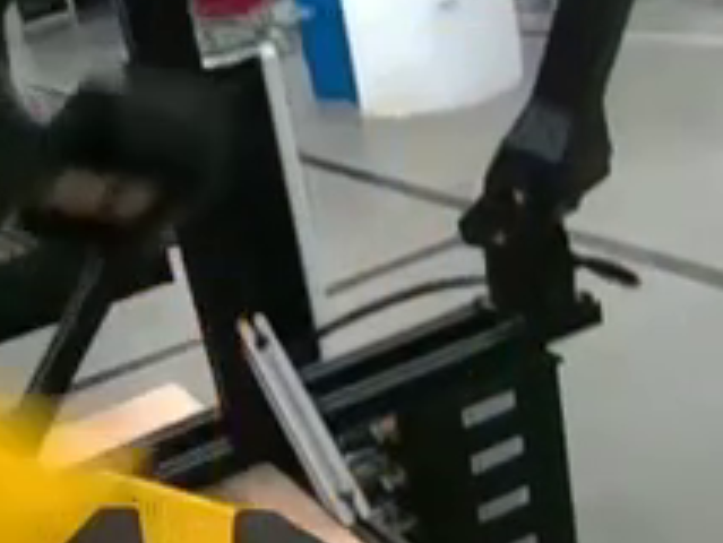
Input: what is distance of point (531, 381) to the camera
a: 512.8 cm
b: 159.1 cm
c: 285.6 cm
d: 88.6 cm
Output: d
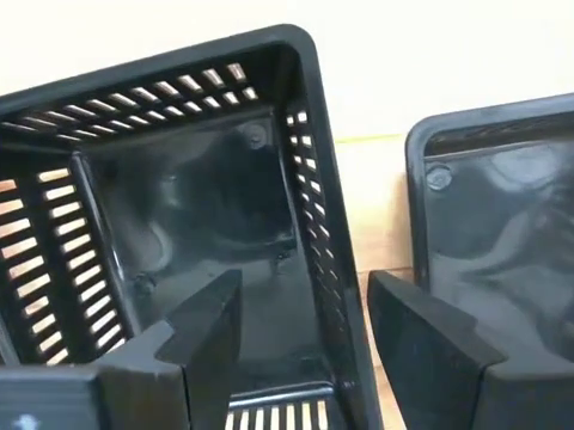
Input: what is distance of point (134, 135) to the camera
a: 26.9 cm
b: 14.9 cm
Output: b
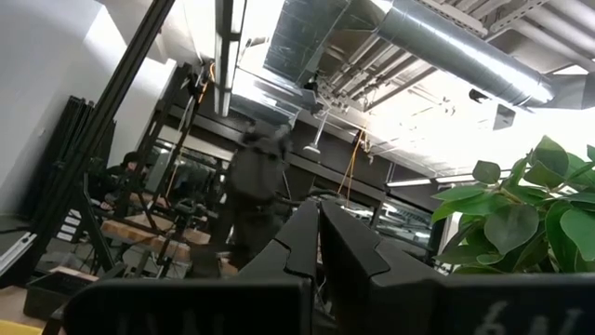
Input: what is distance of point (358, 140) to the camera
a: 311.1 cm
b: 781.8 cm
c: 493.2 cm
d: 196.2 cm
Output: c
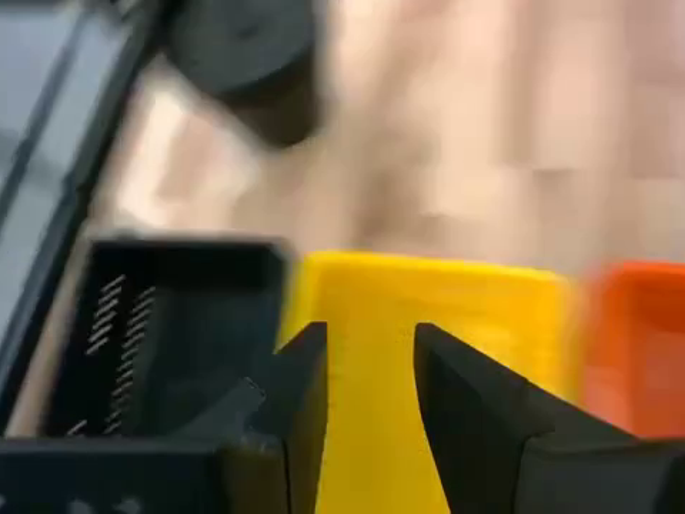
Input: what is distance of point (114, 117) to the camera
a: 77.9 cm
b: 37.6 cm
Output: b
